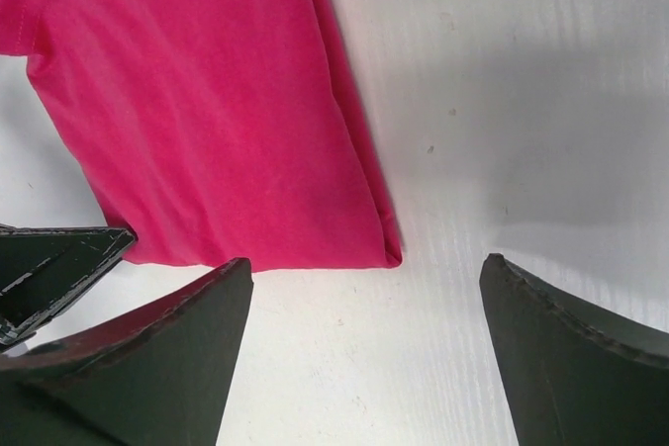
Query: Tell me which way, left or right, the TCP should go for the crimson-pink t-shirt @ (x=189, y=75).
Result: For the crimson-pink t-shirt @ (x=189, y=75), it's left.
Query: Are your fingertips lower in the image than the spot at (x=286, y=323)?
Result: No.
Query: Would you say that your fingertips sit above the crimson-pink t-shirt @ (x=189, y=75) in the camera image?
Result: No.
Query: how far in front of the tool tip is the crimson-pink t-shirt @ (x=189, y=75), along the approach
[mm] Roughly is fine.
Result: 95 millimeters or so.
